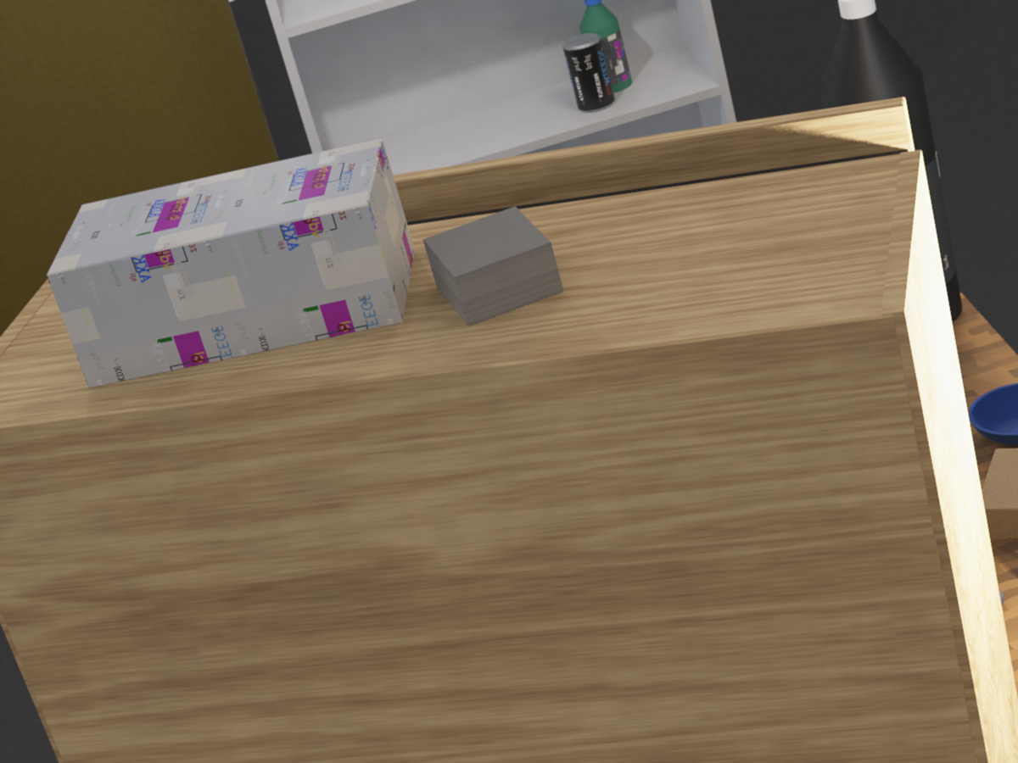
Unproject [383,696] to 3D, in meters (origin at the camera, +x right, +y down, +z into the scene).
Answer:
(-0.066, 0.166, 1.189)

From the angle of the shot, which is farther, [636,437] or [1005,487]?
[1005,487]

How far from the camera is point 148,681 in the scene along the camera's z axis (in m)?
1.216

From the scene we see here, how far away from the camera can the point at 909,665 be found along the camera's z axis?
3.650 feet

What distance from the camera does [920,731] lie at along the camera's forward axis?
113.1cm

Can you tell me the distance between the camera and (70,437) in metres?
1.145

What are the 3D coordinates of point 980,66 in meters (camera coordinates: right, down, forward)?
(0.936, -0.626, 4.477)

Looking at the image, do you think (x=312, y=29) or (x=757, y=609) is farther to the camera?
(x=312, y=29)

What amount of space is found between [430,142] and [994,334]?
2.050m

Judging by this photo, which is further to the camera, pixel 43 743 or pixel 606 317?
pixel 43 743

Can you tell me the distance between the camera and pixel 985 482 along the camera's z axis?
1.729 m

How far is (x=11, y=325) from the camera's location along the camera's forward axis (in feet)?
4.159

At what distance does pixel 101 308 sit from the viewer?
114.5cm

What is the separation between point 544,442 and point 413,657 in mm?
155

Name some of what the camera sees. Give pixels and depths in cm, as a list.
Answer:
- block (493,265): 111.2 cm

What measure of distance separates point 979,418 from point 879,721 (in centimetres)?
74.9

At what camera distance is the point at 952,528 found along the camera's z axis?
1.104 metres

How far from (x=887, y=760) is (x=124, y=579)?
40.6 cm
